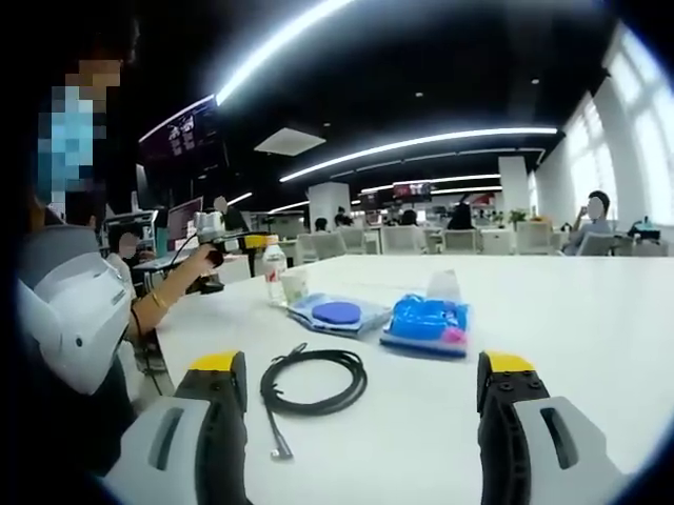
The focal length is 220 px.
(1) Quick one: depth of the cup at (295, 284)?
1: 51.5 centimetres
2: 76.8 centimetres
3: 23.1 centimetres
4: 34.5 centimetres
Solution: 1
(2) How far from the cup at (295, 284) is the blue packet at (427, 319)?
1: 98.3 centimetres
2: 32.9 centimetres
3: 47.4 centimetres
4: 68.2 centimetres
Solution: 2
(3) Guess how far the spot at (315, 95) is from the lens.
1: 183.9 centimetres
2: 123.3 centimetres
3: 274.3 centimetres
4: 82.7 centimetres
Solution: 3
